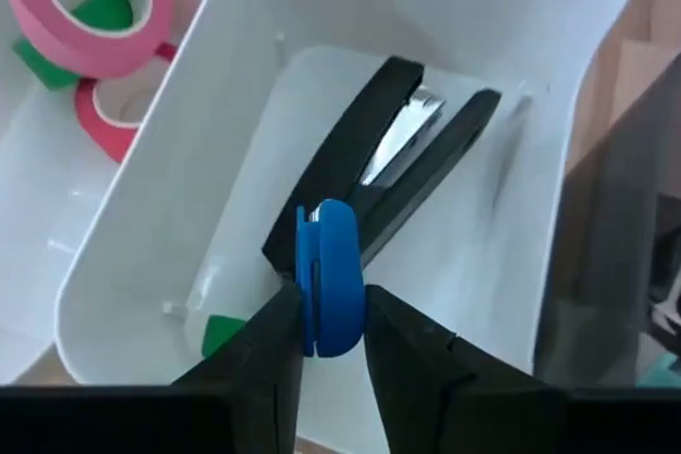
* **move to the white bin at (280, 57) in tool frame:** left: 2.0 cm, then up: 7.0 cm, then forward: 16.6 cm
